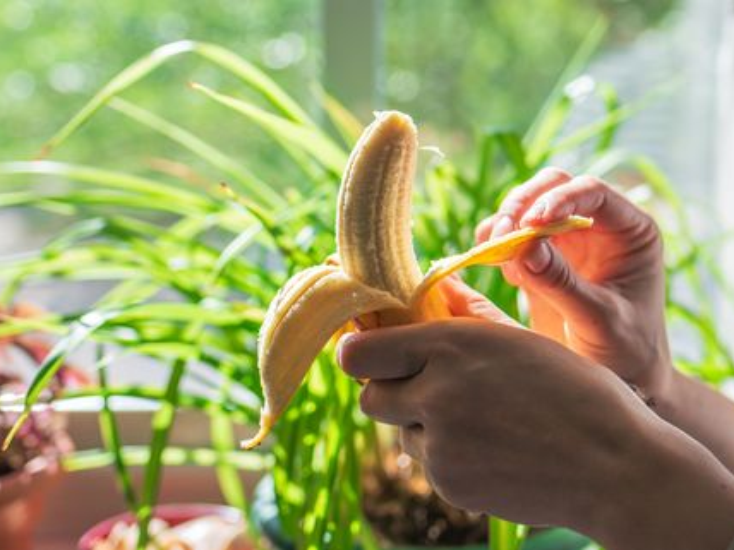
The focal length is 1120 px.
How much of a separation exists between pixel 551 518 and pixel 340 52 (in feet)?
2.79

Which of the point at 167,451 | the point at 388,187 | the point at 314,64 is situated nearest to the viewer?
the point at 388,187

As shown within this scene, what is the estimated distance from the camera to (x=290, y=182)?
161 centimetres

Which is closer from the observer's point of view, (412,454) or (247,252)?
(412,454)

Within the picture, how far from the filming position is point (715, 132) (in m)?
1.43

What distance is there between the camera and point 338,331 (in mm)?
574

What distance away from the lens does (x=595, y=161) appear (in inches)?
37.7

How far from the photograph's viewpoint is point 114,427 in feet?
2.62

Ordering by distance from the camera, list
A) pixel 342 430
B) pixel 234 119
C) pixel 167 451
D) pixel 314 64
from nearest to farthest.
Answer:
pixel 342 430 → pixel 167 451 → pixel 314 64 → pixel 234 119

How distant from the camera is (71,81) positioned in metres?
1.88

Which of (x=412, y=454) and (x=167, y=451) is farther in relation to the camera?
(x=167, y=451)

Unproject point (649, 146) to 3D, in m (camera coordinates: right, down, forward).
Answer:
(0.37, -0.17, 1.44)

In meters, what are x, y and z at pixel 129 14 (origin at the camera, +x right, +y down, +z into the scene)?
(-0.37, -0.41, 1.77)

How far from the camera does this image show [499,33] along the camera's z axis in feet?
5.40

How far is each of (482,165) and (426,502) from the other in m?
0.30

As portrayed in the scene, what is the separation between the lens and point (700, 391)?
30.4 inches

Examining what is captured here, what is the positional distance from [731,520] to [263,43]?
1.29 metres

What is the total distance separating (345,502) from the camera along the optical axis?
0.80 meters

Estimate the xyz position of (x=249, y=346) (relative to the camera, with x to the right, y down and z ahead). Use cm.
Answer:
(-10, 6, 99)

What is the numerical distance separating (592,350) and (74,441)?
0.84 meters

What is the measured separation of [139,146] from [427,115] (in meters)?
0.53

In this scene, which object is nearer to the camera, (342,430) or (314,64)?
(342,430)

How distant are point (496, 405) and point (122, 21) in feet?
4.59
